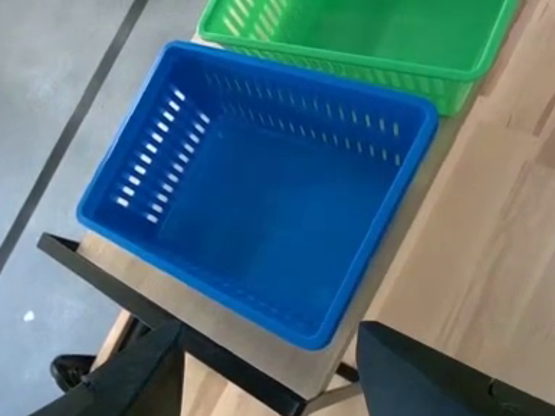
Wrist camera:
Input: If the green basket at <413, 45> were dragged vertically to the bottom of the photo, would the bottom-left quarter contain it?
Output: No.
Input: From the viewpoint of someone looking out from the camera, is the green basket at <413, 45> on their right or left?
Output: Right.
